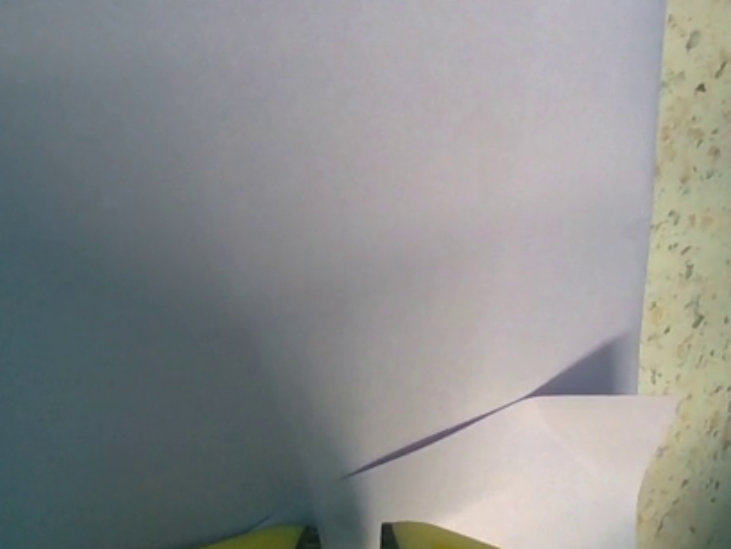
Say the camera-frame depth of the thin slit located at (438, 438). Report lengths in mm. 100 millimeters.
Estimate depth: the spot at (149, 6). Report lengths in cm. 6.5 centimeters.
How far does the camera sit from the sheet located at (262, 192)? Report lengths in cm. 7.6 centimeters.
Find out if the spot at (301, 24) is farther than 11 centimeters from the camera No.
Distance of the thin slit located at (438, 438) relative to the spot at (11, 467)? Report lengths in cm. 5.6 centimeters.
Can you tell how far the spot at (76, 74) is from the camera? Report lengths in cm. 6.3 centimeters.
